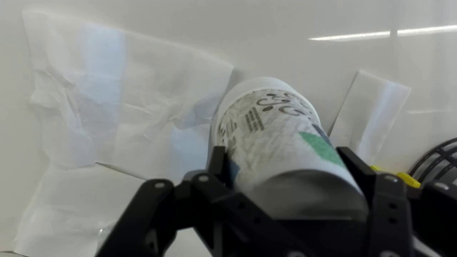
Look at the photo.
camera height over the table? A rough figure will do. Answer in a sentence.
It's 12in up.
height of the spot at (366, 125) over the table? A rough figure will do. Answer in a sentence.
It's 0in up.
